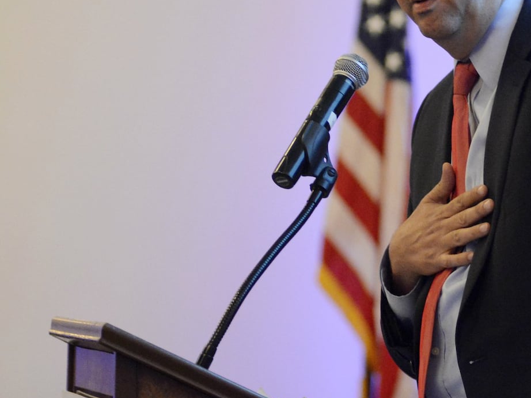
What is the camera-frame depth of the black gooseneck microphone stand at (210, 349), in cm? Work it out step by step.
Opposite edges: (334, 167), (199, 364)
True size parallel to the image plane ≈ 34.5 cm
Size in pixels = √((334 − 199)² + (364 − 167)²) = 239 px
Focal length ≈ 4740 px
Distance from the camera = focal length × true size / size in pixels = 4740 × 34.5 / 239 = 684.2 cm
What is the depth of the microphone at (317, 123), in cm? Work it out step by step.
Opposite edges: (361, 57), (287, 189)
True size parallel to the image plane ≈ 22.0 cm
Size in pixels = √((361 − 287)² + (189 − 57)²) = 151 px
Distance from the camera = focal length × true size / size in pixels = 4740 × 22.0 / 151 = 690.6 cm
